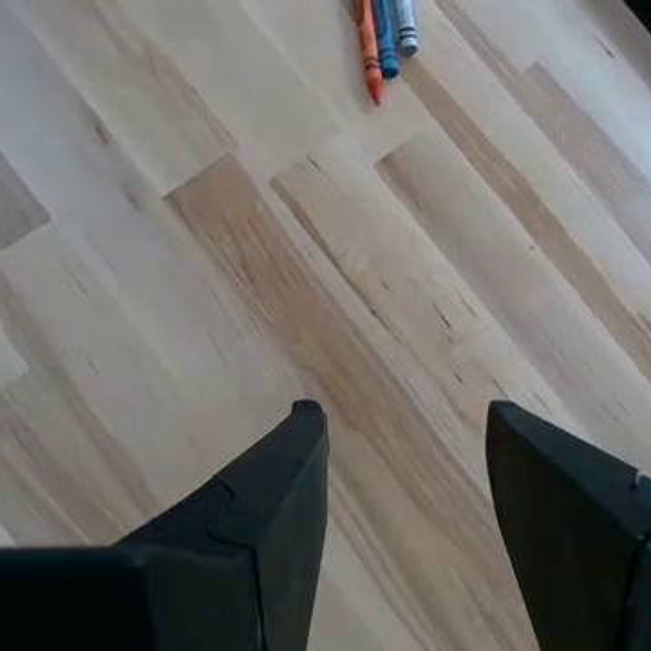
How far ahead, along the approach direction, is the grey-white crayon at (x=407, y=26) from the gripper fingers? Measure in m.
Roughly 0.235 meters.

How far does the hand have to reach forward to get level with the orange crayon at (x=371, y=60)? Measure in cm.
22.3 centimeters in the pointing direction.

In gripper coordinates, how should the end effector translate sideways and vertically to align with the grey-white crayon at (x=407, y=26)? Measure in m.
It's 0.013 meters to the right and 0.094 meters up in the gripper's frame.

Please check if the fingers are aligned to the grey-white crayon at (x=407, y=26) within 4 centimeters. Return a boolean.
false

